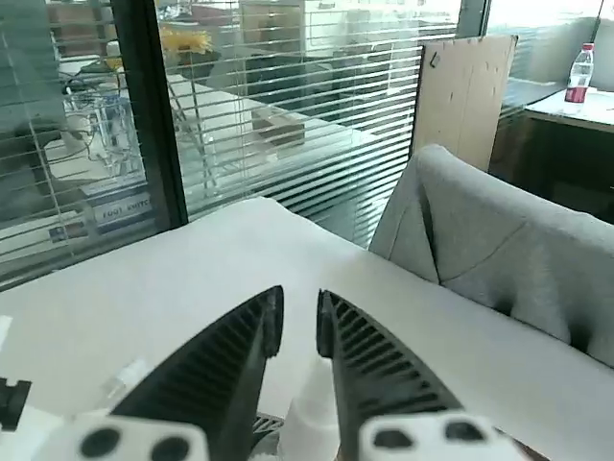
Question: Need the farther of pixel <227, 79> and pixel <123, 270> from the camera. Answer in a sentence.
Answer: Depth comparison of pixel <227, 79> and pixel <123, 270>: the farther is pixel <227, 79>.

Question: Need the farther of pixel <486, 101> and pixel <476, 307> from the camera. Answer in a sentence.
Answer: Depth comparison of pixel <486, 101> and pixel <476, 307>: the farther is pixel <486, 101>.

Question: Need the farther of pixel <552, 436> and pixel <154, 98> from the camera. Answer in a sentence.
Answer: Depth comparison of pixel <552, 436> and pixel <154, 98>: the farther is pixel <154, 98>.

Question: How much is the distance from pixel <71, 189> to pixel <552, 436>? In m, please. Answer in a sentence.
Answer: From pixel <71, 189> to pixel <552, 436> it is 0.73 meters.

